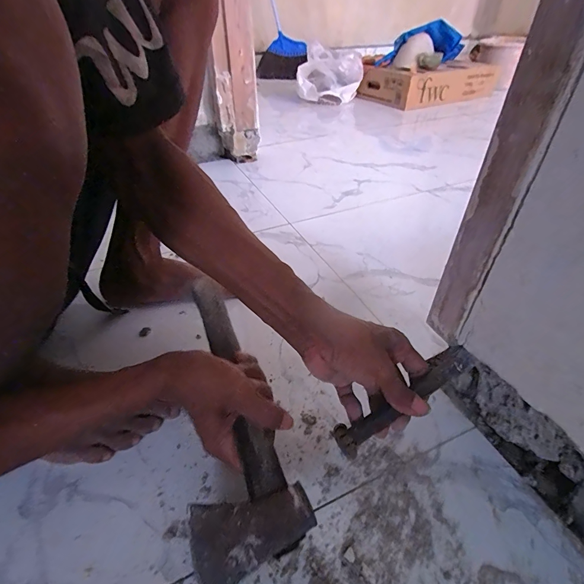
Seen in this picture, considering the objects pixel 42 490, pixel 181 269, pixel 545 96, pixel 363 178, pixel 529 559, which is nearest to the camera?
pixel 545 96

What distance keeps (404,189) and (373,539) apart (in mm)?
781

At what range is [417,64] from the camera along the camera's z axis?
1531 millimetres

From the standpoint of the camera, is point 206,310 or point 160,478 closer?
point 160,478

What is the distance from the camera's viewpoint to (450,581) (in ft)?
0.90

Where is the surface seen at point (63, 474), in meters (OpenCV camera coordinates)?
(-0.228, 0.182, 0.333)

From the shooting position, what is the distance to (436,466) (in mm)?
343

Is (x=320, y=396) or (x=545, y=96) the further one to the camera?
(x=320, y=396)

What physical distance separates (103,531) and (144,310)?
0.28m

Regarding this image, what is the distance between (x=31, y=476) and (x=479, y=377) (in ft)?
1.52

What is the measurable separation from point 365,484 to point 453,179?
80.2cm

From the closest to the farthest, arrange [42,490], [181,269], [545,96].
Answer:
1. [545,96]
2. [42,490]
3. [181,269]

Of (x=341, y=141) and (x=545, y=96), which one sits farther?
(x=341, y=141)

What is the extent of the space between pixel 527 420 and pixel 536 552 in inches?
4.22

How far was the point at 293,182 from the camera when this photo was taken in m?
0.92

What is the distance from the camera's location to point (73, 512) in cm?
31.1

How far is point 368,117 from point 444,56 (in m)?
0.43

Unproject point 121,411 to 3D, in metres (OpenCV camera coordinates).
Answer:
(-0.182, 0.127, 0.357)

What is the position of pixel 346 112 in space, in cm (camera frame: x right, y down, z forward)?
(24.6, -81.1, 155.6)

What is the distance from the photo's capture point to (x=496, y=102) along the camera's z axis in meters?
1.59

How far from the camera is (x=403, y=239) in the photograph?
68.1 cm

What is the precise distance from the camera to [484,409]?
36.7 centimetres

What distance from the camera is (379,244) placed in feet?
2.20
